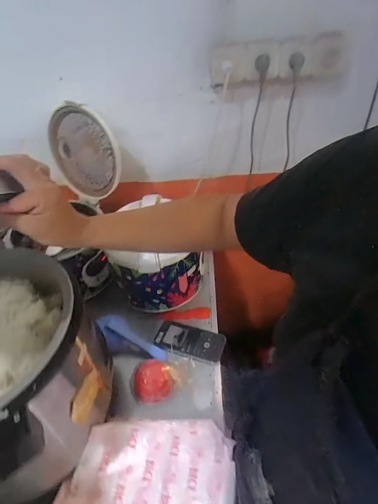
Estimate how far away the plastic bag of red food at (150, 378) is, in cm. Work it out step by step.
Edges: (152, 359), (152, 403)
Real span parallel to the image plane ≈ 9.7 cm
Span in pixels = 403 - 359 = 44 px
Focal length ≈ 330 px
Distance = focal length × real span / span in pixels = 330 × 9.7 / 44 = 72.7 cm
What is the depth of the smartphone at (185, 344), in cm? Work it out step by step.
Edges: (156, 332), (223, 351)
Real span parallel to the image plane ≈ 17.2 cm
Span in pixels = √((223 - 156)² + (351 - 332)²) = 70 px
Distance = focal length × real span / span in pixels = 330 × 17.2 / 70 = 81.1 cm
